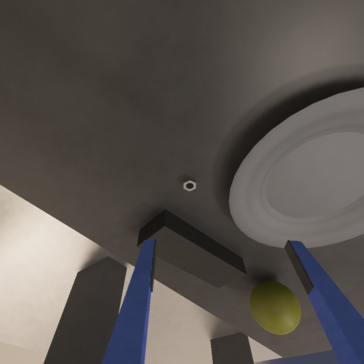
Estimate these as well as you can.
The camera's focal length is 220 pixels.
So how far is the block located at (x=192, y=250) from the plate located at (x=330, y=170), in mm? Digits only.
172
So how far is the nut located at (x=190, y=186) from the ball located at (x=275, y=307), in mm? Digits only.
227
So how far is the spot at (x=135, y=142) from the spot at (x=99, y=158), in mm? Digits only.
42
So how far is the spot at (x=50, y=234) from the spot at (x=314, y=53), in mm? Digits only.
1915
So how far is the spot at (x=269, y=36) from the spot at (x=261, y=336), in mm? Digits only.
620
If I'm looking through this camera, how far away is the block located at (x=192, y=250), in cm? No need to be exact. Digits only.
27
